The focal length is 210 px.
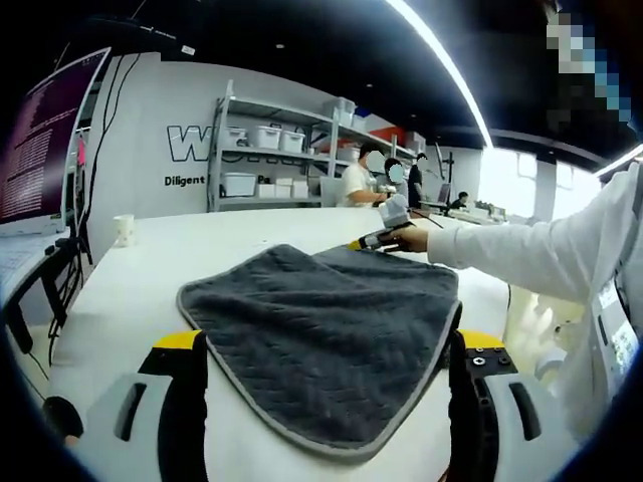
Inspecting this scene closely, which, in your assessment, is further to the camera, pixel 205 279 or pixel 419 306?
pixel 205 279

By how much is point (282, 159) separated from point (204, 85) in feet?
5.392

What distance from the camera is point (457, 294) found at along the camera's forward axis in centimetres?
35.2

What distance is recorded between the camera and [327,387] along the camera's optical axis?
160mm

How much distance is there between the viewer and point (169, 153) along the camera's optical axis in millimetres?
1881

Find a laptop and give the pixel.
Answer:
(39, 151)

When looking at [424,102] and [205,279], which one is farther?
[424,102]

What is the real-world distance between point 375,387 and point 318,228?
2.284 feet

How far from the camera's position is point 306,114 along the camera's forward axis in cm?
236.7

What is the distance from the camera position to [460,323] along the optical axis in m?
0.261

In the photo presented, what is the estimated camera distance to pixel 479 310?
0.962ft

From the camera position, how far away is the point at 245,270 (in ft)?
1.101

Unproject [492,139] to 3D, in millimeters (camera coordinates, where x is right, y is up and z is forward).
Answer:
(4639, 2801, 4002)

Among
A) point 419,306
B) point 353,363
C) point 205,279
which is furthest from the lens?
point 205,279

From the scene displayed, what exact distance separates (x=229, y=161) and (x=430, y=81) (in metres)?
3.321

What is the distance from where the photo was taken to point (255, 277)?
325 mm

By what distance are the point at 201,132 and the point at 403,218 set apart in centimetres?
269.4

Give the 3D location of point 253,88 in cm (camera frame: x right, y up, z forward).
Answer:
(-101.2, 214.1, 232.4)

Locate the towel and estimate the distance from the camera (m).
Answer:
(322, 322), 0.225 m

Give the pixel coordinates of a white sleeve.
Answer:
(533, 255)

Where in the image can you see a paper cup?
[123,230]
